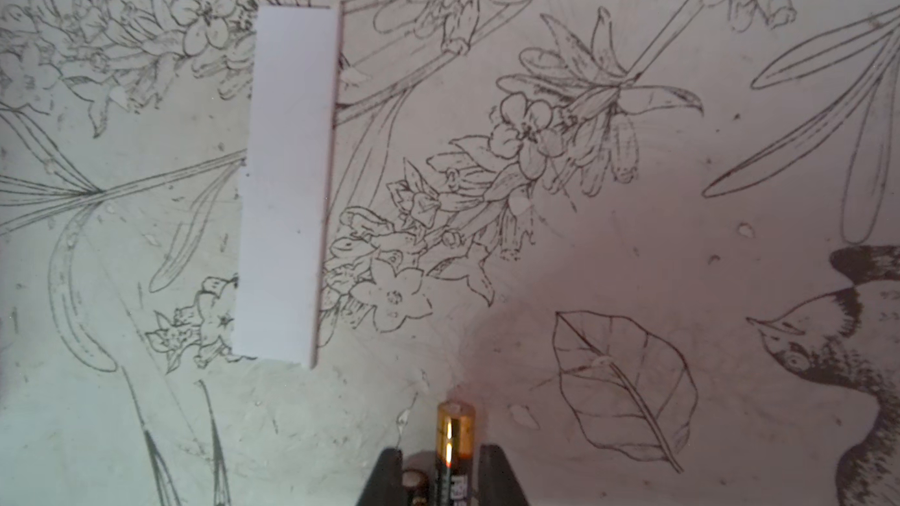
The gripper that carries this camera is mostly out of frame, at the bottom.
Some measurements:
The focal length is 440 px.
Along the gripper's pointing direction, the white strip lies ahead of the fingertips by 55 mm.
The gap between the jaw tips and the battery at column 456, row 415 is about 22 mm.
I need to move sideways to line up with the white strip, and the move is 46 mm left.
